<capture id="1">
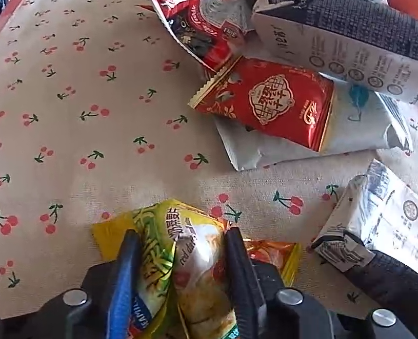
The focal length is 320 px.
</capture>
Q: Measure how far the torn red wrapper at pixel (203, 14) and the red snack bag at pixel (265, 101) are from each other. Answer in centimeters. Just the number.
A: 9.4
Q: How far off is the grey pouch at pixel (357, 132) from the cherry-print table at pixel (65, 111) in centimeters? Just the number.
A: 18.5
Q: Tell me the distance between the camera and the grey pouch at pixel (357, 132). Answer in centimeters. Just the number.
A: 17.5
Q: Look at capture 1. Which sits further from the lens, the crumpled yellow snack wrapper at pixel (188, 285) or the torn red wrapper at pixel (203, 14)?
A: torn red wrapper
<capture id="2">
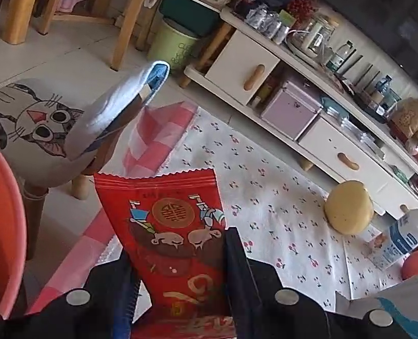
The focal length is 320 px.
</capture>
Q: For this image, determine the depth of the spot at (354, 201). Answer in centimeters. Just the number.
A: 43.1
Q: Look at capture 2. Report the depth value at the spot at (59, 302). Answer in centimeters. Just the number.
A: 7.3
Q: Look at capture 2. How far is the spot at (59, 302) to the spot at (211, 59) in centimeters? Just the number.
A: 148.8
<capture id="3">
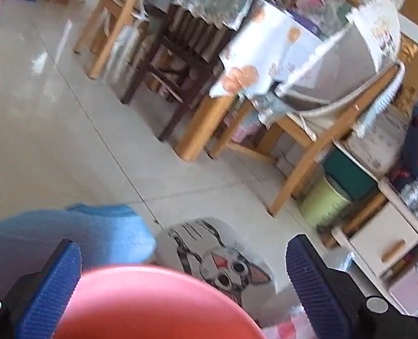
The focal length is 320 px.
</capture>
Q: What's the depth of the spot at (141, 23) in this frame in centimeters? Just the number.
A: 148.4
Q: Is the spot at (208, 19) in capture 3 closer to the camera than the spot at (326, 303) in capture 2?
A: No
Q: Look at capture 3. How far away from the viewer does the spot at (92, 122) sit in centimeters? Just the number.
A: 129.6
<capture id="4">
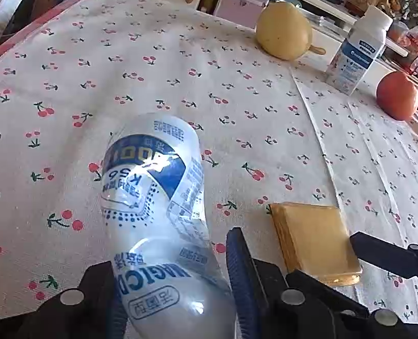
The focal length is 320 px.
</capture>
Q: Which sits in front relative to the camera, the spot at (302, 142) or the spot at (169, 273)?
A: spot at (169, 273)
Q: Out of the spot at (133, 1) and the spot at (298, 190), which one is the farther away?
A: spot at (133, 1)
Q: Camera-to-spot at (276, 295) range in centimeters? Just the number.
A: 8.3
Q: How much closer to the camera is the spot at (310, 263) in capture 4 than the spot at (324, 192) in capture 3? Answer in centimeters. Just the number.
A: 136.4
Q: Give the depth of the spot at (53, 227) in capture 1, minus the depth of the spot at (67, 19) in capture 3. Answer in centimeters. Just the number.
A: -203.0
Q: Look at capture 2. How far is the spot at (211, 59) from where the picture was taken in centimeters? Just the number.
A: 144.8
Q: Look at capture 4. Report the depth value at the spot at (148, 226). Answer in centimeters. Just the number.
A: 9.0
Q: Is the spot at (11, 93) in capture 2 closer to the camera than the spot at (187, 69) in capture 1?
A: No
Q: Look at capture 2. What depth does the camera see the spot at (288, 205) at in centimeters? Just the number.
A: 43.6
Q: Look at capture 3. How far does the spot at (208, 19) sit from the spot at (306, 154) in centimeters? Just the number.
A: 69.8
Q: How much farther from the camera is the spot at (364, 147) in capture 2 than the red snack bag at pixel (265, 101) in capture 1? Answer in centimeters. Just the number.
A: 131.1
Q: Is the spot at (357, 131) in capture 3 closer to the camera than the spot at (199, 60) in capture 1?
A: No
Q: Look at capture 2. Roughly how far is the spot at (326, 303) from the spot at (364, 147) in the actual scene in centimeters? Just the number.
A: 134.3
